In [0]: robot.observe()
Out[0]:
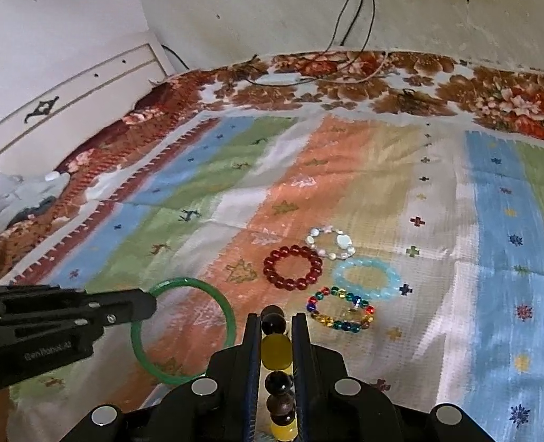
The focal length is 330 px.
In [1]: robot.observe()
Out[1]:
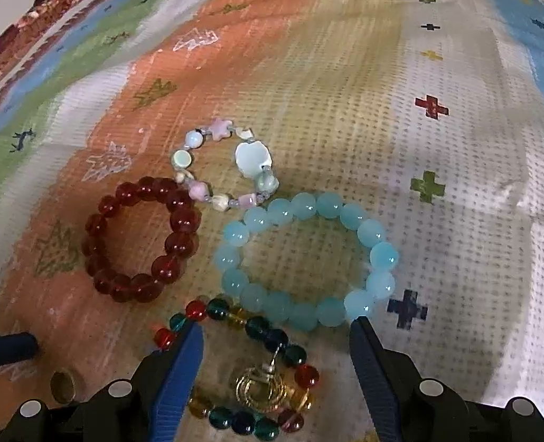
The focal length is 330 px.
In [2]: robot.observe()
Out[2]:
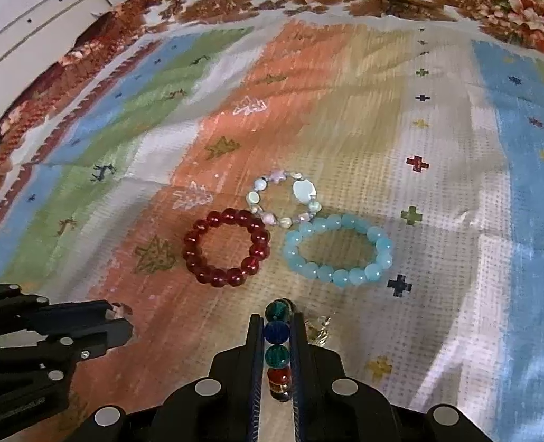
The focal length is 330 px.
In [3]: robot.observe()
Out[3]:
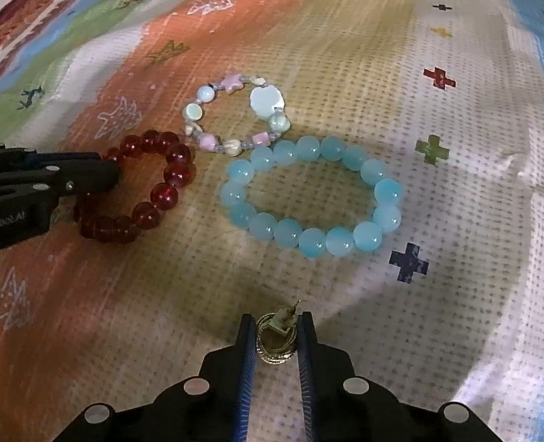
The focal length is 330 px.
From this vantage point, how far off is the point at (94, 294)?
Approximately 13.7 centimeters.
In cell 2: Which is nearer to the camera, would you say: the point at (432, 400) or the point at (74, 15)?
That would be the point at (432, 400).
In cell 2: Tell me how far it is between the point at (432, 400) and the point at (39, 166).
Estimated: 57.1 centimeters.
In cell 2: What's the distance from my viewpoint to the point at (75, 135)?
Somewhere near 43.8 centimeters.
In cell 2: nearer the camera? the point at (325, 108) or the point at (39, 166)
The point at (325, 108) is nearer the lens.
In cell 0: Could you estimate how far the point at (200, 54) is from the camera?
Around 120.3 centimeters.
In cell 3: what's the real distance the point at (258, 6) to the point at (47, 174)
About 20.8 centimeters, straight-line.
